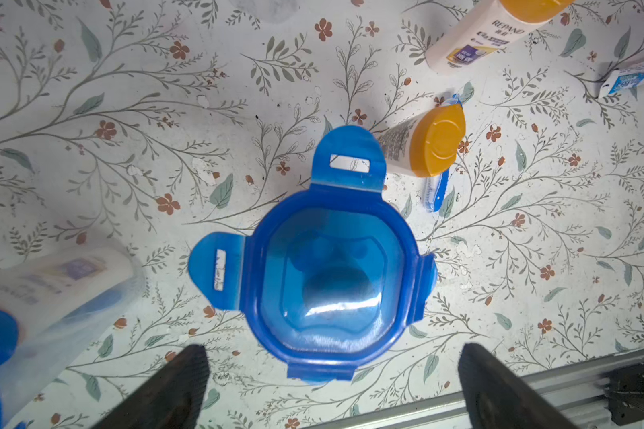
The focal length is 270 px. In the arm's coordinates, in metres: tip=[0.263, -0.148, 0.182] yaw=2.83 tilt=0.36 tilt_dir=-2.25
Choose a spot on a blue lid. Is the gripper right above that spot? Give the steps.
Blue lid: at (328, 276)
Where the gripper would land: (333, 319)
Offset right in the picture ≈ -0.002 m
Offset up in the picture ≈ 0.018 m
Picture right, in the arm's axes = (cos(yaw), sin(yaw)) = (cos(2.83), sin(2.83)) = (-0.952, 0.307)
Picture up, in the arm's axes = (-sin(yaw), cos(yaw)) = (-0.307, -0.952)
Move = offset right × picture right + offset up × picture up = -0.002 × (-0.952, 0.307) + 0.018 × (-0.307, -0.952) = (-0.004, -0.018) m
Goal = tip + move = (0.263, -0.148) + (-0.004, -0.018) = (0.259, -0.166) m
Distance to move = √((-0.004)² + (-0.018)²) = 0.018 m
Lined up (within 0.02 m)? 0.018 < 0.02, so yes
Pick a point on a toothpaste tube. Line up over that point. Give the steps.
Toothpaste tube: at (641, 76)
Where the gripper would land: (333, 319)
Offset right in the picture ≈ 0.349 m
Offset up in the picture ≈ 0.150 m
Picture right, in the arm's axes = (cos(yaw), sin(yaw)) = (cos(2.83), sin(2.83)) = (-0.952, 0.307)
Picture up, in the arm's axes = (-sin(yaw), cos(yaw)) = (-0.307, -0.952)
Move = offset right × picture right + offset up × picture up = 0.349 × (-0.952, 0.307) + 0.150 × (-0.307, -0.952) = (-0.378, -0.036) m
Goal = tip + move = (0.263, -0.148) + (-0.378, -0.036) = (-0.115, -0.184) m
Distance to move = √((-0.378)² + (-0.036)²) = 0.380 m
Lined up before moving (within 0.02 m)? 0.380 ≥ 0.02, so no
